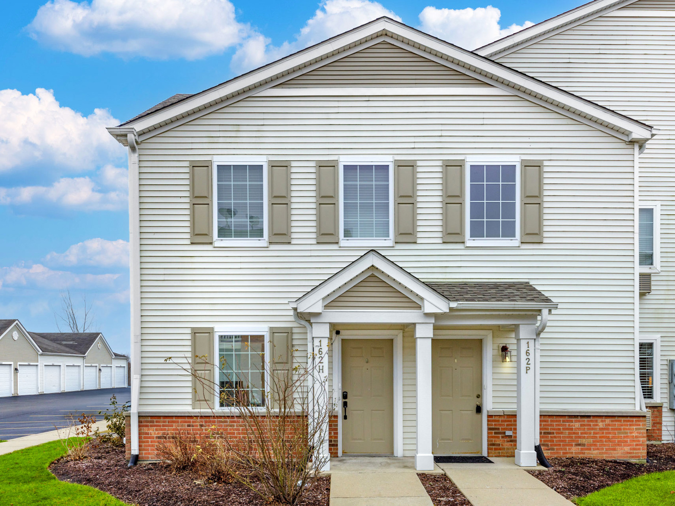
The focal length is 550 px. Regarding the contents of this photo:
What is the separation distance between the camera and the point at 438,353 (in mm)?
9961

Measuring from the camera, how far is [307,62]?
9.84 metres

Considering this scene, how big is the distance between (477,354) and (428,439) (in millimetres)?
2007

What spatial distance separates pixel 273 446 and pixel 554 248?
6.03 m

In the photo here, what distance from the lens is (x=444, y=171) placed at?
387 inches

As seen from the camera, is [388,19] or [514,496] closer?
[514,496]

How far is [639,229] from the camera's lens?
11.7 metres

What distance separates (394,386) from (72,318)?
53850mm

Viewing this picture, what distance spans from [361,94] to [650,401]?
28.1 ft

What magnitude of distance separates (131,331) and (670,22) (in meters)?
12.8

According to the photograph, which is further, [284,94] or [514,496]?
[284,94]

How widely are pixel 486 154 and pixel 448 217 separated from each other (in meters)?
1.35

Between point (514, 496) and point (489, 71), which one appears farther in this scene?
point (489, 71)

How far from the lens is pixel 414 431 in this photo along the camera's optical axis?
9.66 m

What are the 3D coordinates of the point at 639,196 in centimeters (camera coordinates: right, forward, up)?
(642, 1165, 120)

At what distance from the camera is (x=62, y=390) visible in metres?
37.2

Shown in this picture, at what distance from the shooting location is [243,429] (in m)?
9.34

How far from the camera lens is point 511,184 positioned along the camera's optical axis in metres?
9.87

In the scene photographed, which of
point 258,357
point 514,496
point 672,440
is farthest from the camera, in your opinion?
point 672,440

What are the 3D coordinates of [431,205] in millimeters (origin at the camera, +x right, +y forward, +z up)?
(1693, 9820, 845)

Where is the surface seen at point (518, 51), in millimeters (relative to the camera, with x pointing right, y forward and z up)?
(4001, 12134, 4469)

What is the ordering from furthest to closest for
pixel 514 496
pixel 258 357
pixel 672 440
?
pixel 672 440, pixel 258 357, pixel 514 496

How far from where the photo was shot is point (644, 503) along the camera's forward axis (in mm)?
7197
